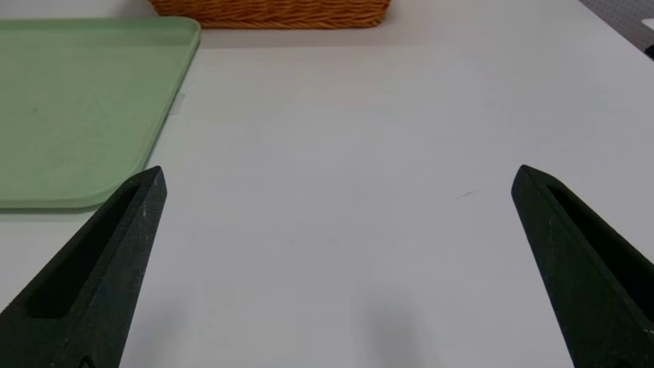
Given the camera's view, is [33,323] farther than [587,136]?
No

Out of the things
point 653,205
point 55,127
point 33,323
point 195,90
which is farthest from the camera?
point 195,90

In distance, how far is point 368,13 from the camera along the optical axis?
1.485 feet

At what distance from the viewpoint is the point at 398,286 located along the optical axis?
21.4 centimetres

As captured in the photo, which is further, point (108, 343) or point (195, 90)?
point (195, 90)

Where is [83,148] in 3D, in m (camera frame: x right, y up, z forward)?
(-0.164, 0.024, 0.295)

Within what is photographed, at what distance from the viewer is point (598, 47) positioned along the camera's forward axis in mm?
446

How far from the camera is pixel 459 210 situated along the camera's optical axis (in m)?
0.258

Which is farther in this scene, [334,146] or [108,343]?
[334,146]

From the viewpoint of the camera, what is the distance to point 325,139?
31.1 centimetres

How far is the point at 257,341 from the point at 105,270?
0.381 feet

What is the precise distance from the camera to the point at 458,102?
0.356 meters

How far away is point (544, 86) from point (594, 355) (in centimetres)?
33.3

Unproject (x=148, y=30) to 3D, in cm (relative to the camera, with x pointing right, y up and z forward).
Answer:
(-17.9, 15.4, 44.9)

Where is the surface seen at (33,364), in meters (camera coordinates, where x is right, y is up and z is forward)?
(-0.044, -0.027, 0.063)

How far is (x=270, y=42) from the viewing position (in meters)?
0.441

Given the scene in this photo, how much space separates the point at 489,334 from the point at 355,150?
0.147m

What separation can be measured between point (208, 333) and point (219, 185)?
10.3cm

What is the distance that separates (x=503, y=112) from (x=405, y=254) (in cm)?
17.0

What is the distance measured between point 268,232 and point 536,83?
270 mm

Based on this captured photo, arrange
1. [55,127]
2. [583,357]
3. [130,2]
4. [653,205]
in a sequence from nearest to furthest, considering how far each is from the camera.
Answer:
1. [583,357]
2. [653,205]
3. [55,127]
4. [130,2]

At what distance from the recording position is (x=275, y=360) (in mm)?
182

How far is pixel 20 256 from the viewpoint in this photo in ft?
0.724
